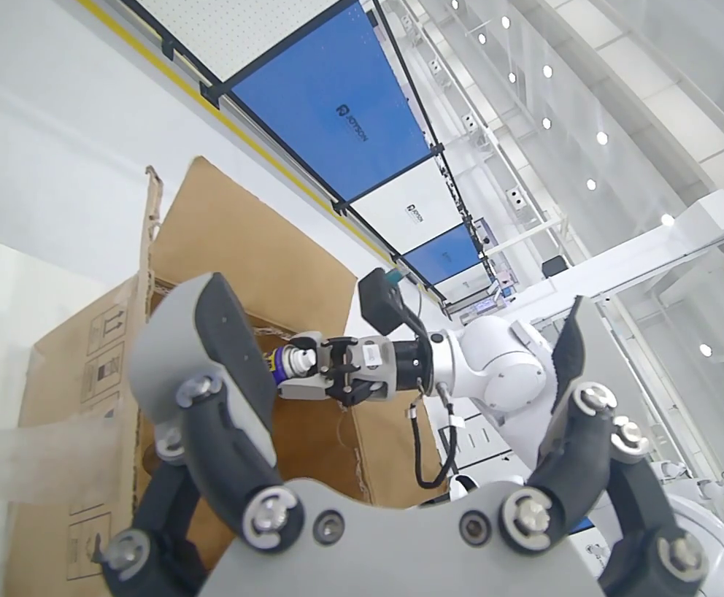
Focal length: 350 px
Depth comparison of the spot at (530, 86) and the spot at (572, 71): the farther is the spot at (530, 86).
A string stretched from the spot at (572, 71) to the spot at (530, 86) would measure one hundred ten centimetres.
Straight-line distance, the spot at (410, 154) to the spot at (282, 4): one hundred fifty-two centimetres.
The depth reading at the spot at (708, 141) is four hundred fifty-six centimetres.
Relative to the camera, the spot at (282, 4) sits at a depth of one hundred eighty centimetres.
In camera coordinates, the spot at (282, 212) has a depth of two hundred thirty-seven centimetres.
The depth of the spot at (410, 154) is three hundred one centimetres.
